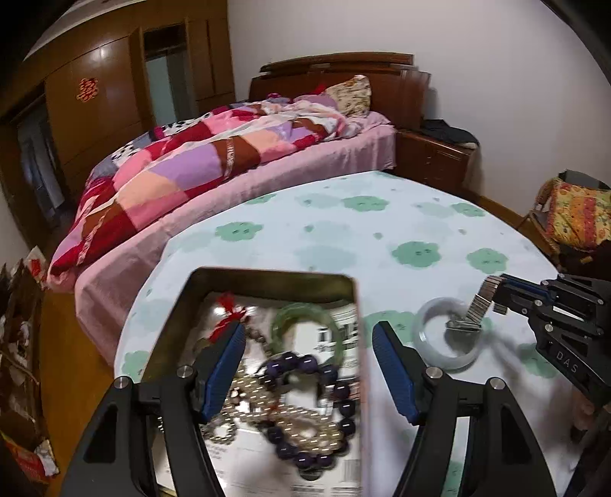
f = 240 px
Seen from the camera, the surface at column 315, row 257 lies at a depth of 10.6 inches.
The surface at column 252, row 74 lies at roughly 90.9 inches from the camera.
The scene depth at the surface at column 110, row 268 is 20.8 inches.
The 3D distance between the surface at column 348, row 184 and the surface at column 315, row 257 comes to 7.1 inches.
The z-distance from the camera to the surface at column 348, row 184 is 15.1 inches.
